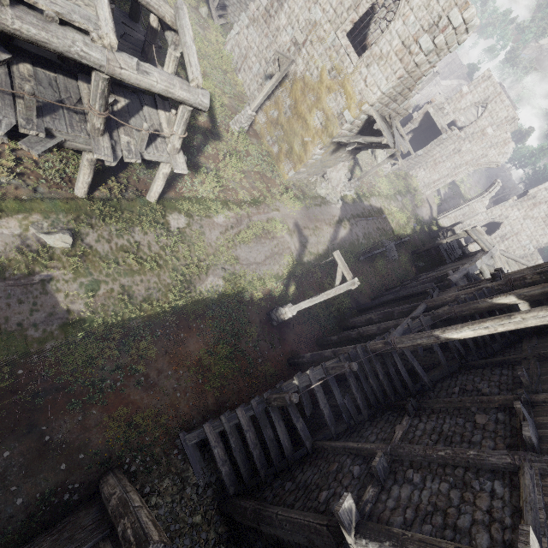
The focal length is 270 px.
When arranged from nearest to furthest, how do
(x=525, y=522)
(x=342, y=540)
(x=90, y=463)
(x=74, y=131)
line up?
(x=525, y=522) < (x=342, y=540) < (x=90, y=463) < (x=74, y=131)

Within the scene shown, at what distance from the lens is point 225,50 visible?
63.2 ft

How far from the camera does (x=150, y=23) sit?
10.0m

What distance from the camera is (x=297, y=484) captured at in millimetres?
7840

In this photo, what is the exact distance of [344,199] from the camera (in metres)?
22.4

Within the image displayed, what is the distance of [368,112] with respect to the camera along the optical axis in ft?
48.4

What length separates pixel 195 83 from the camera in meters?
8.19

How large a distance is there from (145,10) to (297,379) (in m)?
22.7

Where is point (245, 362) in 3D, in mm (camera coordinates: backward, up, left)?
(-11500, -3720, 1204)

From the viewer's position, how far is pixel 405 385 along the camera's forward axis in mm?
10281

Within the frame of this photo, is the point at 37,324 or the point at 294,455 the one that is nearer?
the point at 37,324

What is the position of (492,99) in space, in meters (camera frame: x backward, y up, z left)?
(-28.61, 18.19, -22.84)

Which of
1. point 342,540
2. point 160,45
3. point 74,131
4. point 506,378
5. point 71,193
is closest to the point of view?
point 342,540

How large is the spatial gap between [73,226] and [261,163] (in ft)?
37.9

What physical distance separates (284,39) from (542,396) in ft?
70.3

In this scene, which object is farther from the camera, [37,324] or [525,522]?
[37,324]

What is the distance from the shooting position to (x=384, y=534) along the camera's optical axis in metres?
5.06

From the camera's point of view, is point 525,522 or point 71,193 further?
point 71,193

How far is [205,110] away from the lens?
888 centimetres

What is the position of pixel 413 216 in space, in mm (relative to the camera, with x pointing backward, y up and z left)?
(-30094, 6348, -15376)

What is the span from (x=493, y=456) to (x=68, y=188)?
14.3 m

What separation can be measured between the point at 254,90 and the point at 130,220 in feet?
48.3

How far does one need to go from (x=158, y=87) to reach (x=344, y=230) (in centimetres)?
1554
